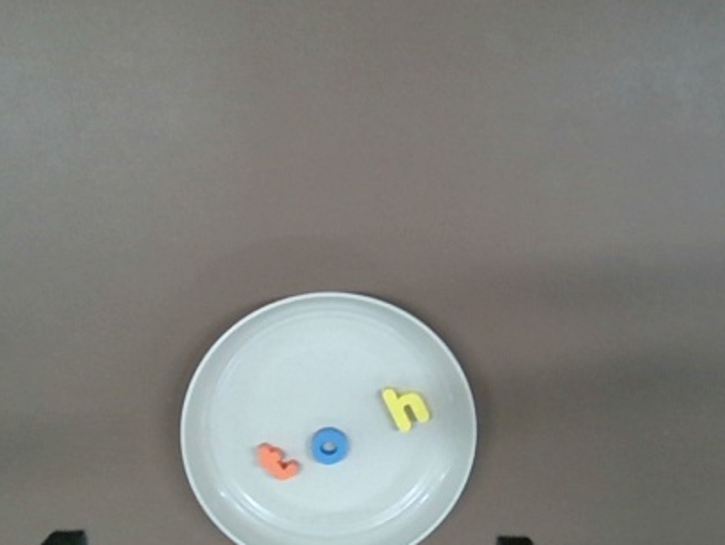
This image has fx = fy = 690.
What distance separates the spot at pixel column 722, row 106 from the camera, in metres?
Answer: 0.468
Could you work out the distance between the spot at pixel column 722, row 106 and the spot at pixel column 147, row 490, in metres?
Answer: 0.476
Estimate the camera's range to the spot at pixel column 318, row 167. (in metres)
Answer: 0.459
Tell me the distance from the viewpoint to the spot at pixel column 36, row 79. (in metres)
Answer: 0.441
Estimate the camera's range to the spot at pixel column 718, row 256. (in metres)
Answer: 0.482
